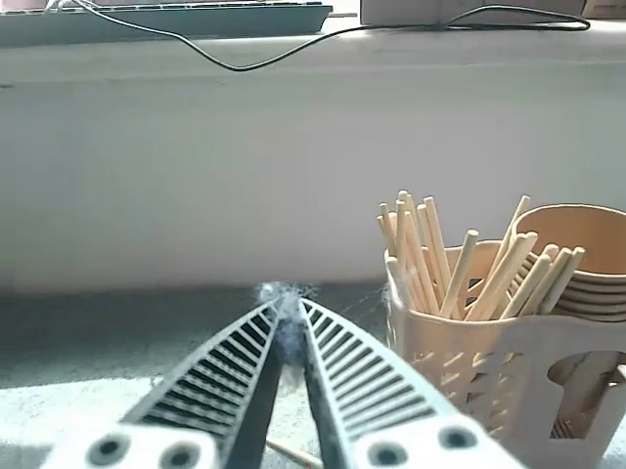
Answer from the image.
Q1. Is the basket at (509, 366) farther from the camera than the white wall at (197, 176)?
A1. No.

Q2. How far into the scene is the surface at (79, 304), counting from the camera? Reply in plain English.
A2. The range from the camera to the surface at (79, 304) is 0.512 m.

Q3. So how far is the basket at (509, 366) from the white wall at (197, 176)? Reply in plain English.
A3. In the real scene, the basket at (509, 366) and the white wall at (197, 176) are separated by 0.339 m, point to point.

